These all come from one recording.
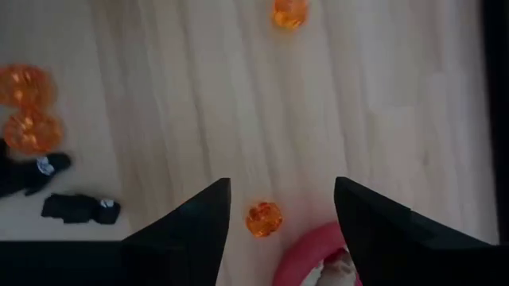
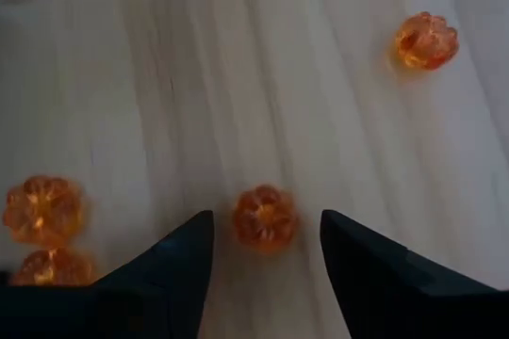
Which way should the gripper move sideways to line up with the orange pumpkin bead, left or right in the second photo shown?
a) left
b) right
a
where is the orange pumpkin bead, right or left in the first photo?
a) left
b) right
a
